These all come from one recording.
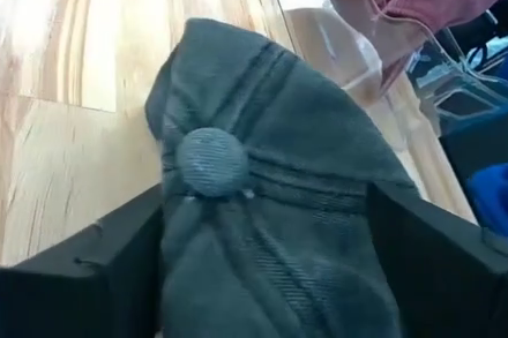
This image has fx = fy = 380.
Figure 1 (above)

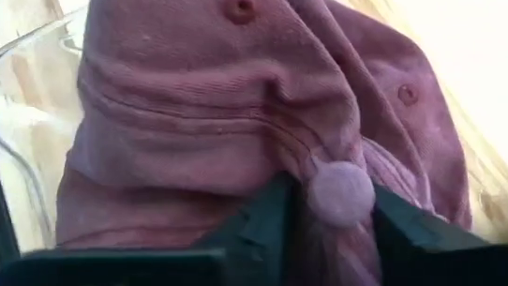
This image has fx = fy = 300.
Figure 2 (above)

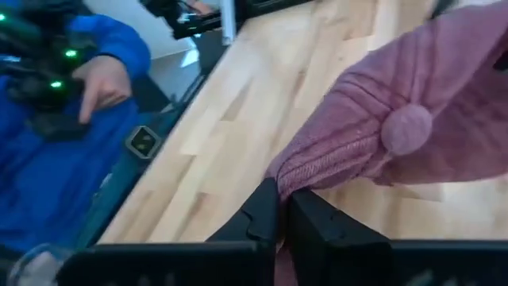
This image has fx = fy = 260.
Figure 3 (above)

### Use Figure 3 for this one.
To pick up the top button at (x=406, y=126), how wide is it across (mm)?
19 millimeters.

